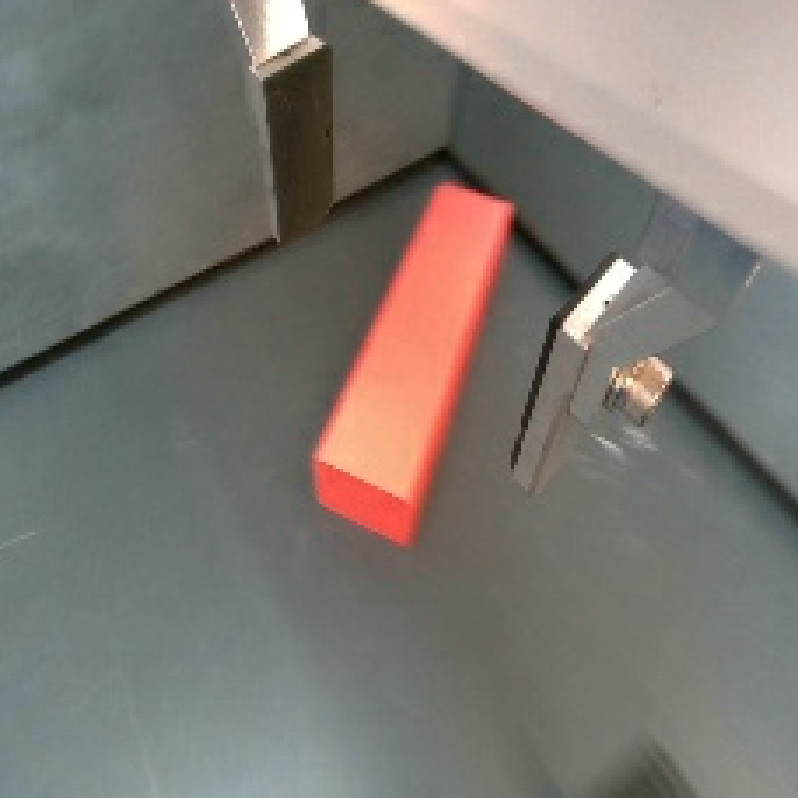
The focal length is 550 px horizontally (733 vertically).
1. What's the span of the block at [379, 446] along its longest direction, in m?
about 0.151 metres
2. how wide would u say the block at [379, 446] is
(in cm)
about 4.4 centimetres
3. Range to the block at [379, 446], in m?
about 0.213 metres
